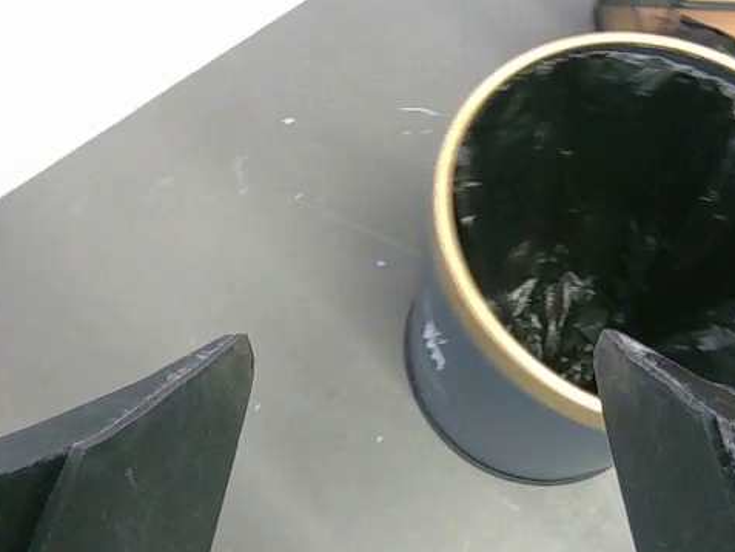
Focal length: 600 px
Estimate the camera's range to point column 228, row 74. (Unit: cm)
65.5 cm

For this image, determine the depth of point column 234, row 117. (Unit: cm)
63.4 cm

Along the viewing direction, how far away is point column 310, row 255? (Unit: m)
0.573 m

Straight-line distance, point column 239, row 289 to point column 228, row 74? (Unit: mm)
248 mm

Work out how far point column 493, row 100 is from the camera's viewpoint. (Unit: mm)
324 mm

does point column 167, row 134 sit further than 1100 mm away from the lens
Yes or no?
No

